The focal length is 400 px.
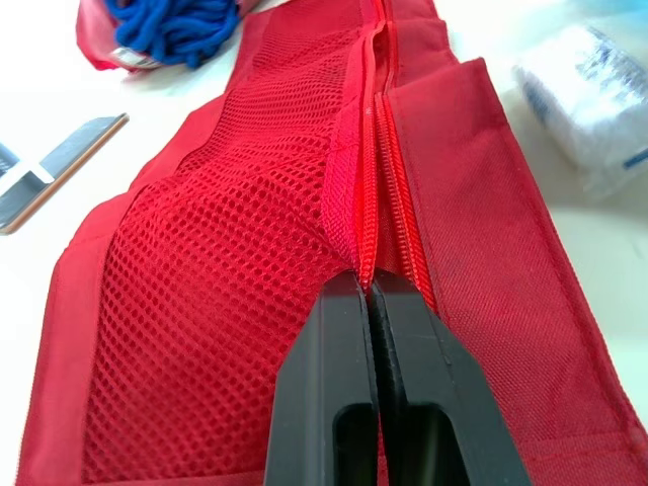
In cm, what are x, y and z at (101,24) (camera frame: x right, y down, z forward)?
(-21.7, -21.3, 37.9)

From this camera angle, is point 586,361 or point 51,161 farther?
point 51,161

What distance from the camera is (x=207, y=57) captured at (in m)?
0.393

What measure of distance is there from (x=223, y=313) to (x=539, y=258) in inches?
3.63

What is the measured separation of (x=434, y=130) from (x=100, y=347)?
0.141 metres

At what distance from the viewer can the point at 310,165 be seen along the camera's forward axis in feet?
0.426

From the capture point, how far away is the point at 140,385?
0.402 feet

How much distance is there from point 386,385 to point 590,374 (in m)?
0.056

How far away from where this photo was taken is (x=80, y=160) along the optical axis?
0.347m

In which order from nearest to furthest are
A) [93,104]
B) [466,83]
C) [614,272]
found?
[614,272], [466,83], [93,104]

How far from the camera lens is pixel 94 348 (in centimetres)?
13.7

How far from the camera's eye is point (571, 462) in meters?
0.080

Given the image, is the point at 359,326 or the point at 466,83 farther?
the point at 466,83

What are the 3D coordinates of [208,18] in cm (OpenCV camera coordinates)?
(-10.8, -20.7, 36.1)

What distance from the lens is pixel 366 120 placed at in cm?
13.6

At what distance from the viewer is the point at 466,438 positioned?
0.054 m

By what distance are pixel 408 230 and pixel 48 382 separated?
140 millimetres

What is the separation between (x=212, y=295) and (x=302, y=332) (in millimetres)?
64

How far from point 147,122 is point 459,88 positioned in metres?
0.302

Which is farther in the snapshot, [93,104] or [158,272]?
[93,104]

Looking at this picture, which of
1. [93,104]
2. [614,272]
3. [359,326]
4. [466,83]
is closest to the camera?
[359,326]

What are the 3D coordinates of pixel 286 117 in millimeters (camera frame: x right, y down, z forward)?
(-19, -61, 192)

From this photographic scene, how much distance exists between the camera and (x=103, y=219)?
0.176m
